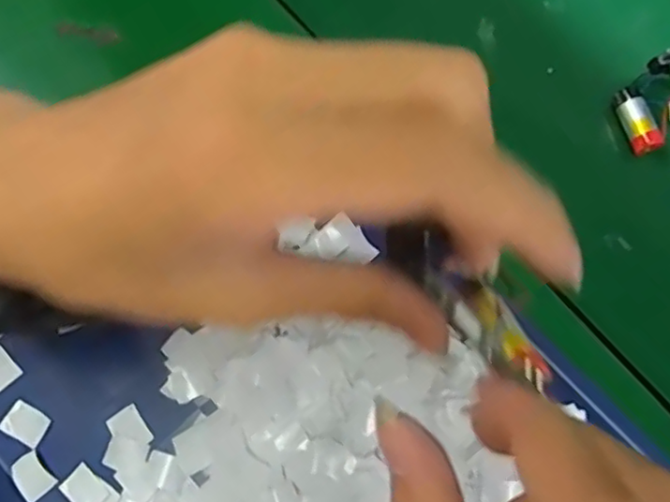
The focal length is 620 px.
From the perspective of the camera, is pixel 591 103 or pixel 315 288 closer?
pixel 315 288

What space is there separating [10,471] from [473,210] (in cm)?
26.6

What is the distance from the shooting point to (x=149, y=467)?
29.3 centimetres

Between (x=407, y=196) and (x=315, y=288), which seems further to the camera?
(x=315, y=288)

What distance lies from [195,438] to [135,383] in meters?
0.040

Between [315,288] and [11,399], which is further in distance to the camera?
[11,399]

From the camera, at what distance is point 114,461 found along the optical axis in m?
0.295

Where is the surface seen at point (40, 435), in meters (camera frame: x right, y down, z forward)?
(-0.138, 0.087, 0.298)

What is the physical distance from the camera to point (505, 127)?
1.191 feet

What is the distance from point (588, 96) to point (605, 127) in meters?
0.021

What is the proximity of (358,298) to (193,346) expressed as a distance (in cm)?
16.4

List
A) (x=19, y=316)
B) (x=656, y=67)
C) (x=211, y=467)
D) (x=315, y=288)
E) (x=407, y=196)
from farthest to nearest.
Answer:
(x=656, y=67)
(x=211, y=467)
(x=19, y=316)
(x=315, y=288)
(x=407, y=196)

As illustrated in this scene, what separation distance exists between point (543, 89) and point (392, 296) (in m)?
0.247

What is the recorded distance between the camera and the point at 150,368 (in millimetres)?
306

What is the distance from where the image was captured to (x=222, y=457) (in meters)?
0.291

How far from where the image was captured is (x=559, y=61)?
36.1cm

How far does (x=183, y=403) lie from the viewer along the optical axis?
302mm

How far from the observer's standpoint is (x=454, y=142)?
12.4cm

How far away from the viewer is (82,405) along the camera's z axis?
11.94 inches

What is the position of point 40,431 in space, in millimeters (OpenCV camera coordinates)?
(-139, 85, 299)

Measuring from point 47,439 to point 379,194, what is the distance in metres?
0.248

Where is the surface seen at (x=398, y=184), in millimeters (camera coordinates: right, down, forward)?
(12, -13, 122)

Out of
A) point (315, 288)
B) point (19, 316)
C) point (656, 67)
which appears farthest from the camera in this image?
point (656, 67)
